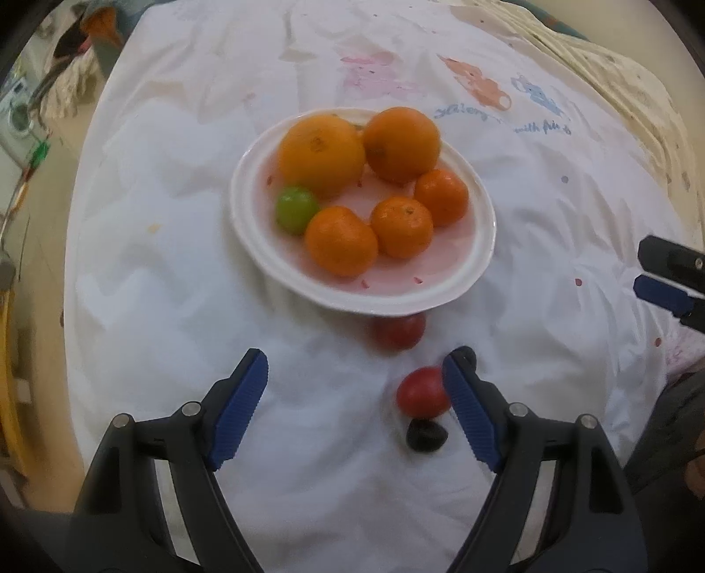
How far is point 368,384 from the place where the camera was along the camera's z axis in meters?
0.15

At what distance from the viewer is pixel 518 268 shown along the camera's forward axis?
0.637 ft

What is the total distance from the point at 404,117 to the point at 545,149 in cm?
23.6

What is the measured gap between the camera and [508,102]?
0.29 m

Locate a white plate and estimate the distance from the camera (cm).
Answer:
(478, 260), 17.3 cm

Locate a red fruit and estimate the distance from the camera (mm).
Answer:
[399,332], 154 mm

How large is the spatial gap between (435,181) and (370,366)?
13.4 cm

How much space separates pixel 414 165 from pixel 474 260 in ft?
0.27

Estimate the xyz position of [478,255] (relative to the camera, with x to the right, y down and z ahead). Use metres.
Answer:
(0.088, -0.019, 0.176)

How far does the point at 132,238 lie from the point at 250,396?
150mm

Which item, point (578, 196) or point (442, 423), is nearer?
point (442, 423)

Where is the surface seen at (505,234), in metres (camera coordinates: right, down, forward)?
(0.129, -0.041, 0.204)

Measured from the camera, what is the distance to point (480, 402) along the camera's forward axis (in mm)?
74

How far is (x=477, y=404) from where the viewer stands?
75 millimetres

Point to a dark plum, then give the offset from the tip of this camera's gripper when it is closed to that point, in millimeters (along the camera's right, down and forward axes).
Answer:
(425,434), offset (40, 49, 0)

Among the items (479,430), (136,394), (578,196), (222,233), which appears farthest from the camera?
(578,196)

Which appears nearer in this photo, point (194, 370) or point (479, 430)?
point (479, 430)

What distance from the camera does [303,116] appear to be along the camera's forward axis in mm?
203

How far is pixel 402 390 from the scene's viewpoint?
143mm

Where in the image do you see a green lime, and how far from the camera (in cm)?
(296, 208), 16.4 cm

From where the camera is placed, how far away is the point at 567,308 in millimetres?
179
